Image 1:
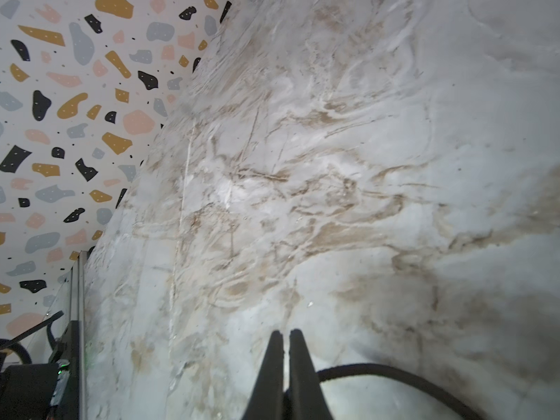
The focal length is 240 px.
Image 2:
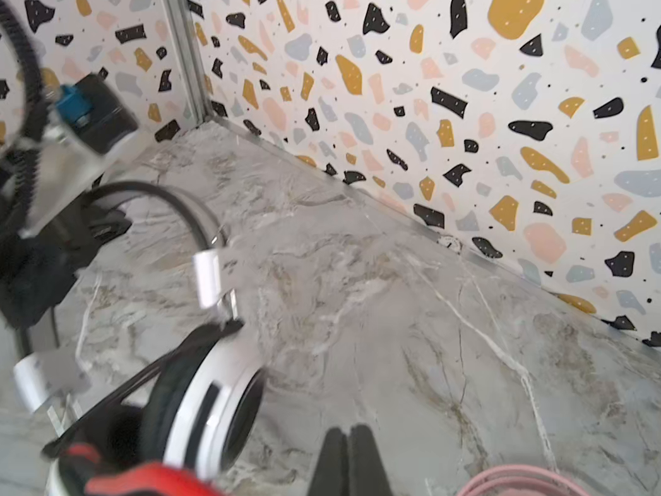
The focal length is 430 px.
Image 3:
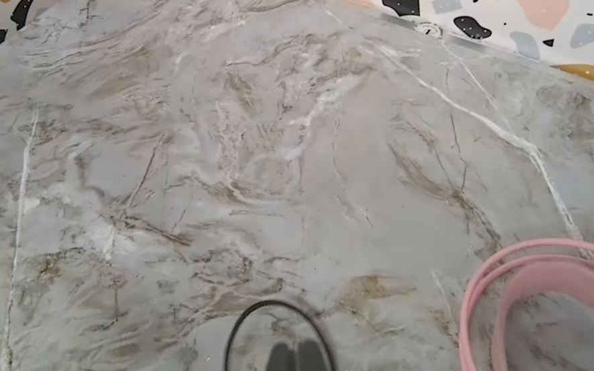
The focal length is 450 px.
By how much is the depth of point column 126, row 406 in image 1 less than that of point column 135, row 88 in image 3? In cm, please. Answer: 32.2cm
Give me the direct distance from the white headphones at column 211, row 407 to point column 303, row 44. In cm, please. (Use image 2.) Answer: about 53.0cm
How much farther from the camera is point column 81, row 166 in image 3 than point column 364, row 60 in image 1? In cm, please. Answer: 30.7cm
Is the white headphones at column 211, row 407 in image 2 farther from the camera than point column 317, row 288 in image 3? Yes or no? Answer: no
